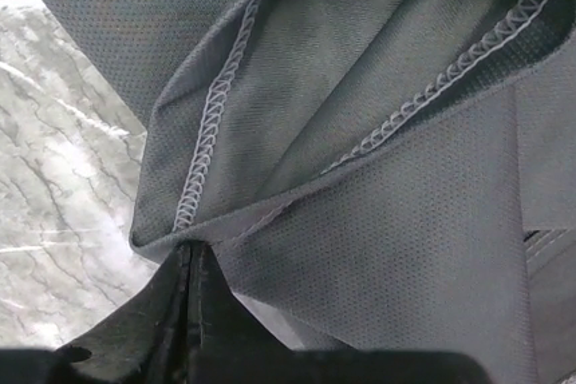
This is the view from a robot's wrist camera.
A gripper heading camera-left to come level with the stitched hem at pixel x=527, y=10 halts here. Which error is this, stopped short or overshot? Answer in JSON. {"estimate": "overshot"}
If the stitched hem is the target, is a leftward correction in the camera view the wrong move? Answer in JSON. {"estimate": "yes"}
